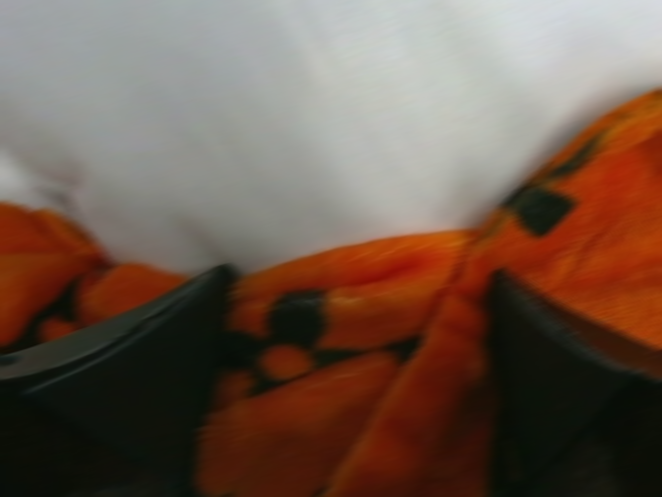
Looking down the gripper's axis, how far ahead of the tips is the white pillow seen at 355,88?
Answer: Roughly 0.030m.
